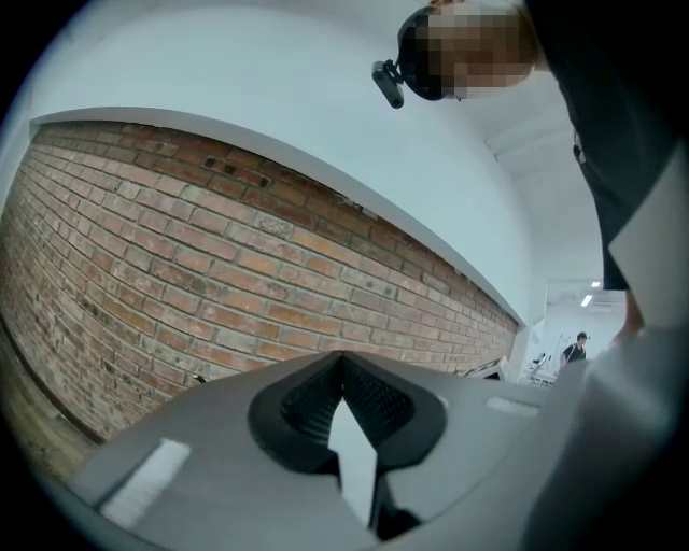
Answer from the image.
Find the distance between pixel (x=231, y=331) and the camera. Answer in millimetres. Roughly is fine.
Estimated at 380 mm.
Where along the depth axis is pixel (x=405, y=131), counting from the camera? Answer in millimetres. Roughly is fine.
The depth is 467 mm.
what depth is pixel (x=396, y=165) at
Answer in millimetres. Roughly is fine.
I'd say 438 mm.
Which is farther away in this picture, pixel (x=366, y=208) or pixel (x=266, y=197)?
Pixel (x=366, y=208) is further.
Where along the depth axis is pixel (x=289, y=324), counting from the camera? Answer in millimetres. Roughly is fine.
The depth is 443 mm.
Where along the depth axis is pixel (x=307, y=268), counting from the camera? Answer in millimetres. Roughly is fine.
The camera is 470 mm from pixel (x=307, y=268).
